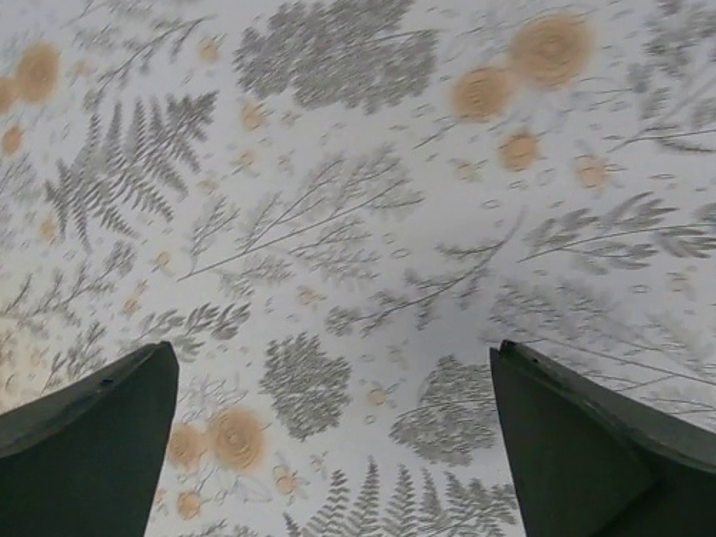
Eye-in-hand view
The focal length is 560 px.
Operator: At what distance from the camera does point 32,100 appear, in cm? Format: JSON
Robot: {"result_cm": 41.8}
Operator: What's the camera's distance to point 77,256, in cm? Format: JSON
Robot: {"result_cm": 39.2}
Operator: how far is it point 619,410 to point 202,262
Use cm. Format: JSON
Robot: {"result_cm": 30.3}
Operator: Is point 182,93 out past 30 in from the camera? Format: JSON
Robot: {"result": false}
